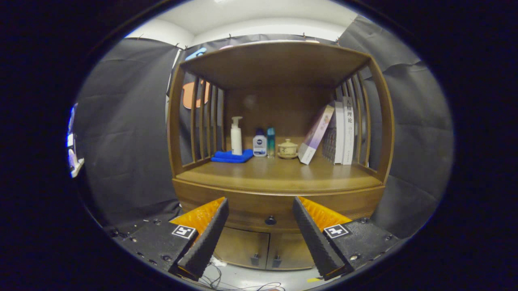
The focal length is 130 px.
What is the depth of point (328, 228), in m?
0.069
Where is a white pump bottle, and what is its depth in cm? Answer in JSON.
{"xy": [236, 136], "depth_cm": 53.6}
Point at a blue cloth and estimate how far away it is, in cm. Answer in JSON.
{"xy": [232, 157], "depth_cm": 47.5}
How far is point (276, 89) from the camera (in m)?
0.543
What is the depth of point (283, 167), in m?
0.399
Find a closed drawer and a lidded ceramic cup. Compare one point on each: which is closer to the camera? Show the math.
Closed drawer: pixel (259, 214), depth ≈ 24.6 cm
Lidded ceramic cup: pixel (287, 148), depth ≈ 49.9 cm
Depths: 24.6 < 49.9
Closer: closed drawer
